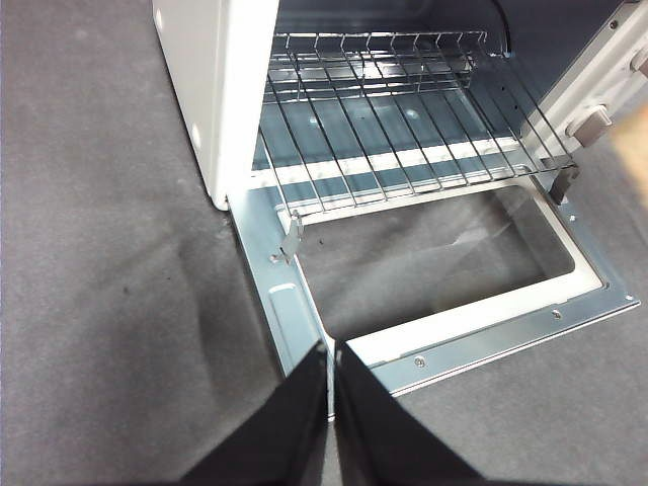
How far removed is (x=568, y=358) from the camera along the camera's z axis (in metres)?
0.378

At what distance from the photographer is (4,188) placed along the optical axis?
0.330 m

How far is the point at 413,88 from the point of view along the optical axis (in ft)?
1.586

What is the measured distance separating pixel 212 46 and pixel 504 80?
310 millimetres

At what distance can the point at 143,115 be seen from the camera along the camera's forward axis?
1.298 ft

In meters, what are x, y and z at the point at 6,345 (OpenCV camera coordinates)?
(-0.197, 0.062, 0.279)

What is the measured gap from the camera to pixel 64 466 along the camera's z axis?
255 mm

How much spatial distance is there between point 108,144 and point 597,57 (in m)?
0.383

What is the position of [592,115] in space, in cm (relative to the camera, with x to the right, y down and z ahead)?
(22.9, -11.2, 40.6)

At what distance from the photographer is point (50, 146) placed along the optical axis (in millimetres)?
358

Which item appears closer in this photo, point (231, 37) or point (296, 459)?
point (296, 459)

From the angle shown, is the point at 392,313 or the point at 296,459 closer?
the point at 296,459

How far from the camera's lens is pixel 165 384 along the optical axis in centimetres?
29.0

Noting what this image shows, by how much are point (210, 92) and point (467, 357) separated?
0.230 m

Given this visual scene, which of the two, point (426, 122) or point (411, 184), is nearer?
point (411, 184)

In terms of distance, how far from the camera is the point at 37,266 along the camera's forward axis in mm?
308

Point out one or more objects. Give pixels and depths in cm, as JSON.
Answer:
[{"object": "rack", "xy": [394, 122], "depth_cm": 45.4}]

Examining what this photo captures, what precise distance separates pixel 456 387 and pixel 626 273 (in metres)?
0.234
